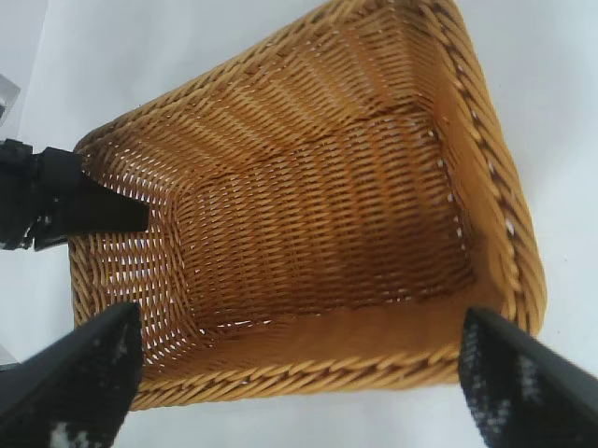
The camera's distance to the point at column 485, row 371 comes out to 108 millimeters.
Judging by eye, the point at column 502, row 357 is 101 millimeters from the camera.
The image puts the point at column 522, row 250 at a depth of 207 millimeters.
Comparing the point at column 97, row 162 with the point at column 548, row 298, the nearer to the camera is the point at column 548, row 298.
